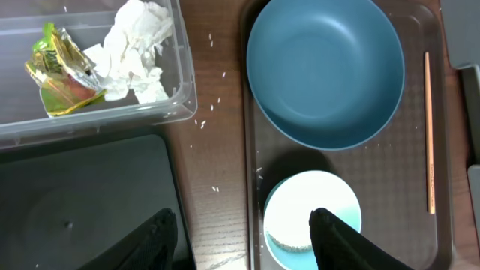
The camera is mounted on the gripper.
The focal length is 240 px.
With the camera turning rightward, would whatever is at the centre of the current view leave the shot earlier or later than the brown serving tray at (380, 167)?
A. earlier B. later
Answer:
A.
In normalised coordinates running from -1 at the left edge to +1 at the right edge, is the brown serving tray at (380, 167)'s horizontal coordinate positive or negative?
A. negative B. positive
Answer:
B.
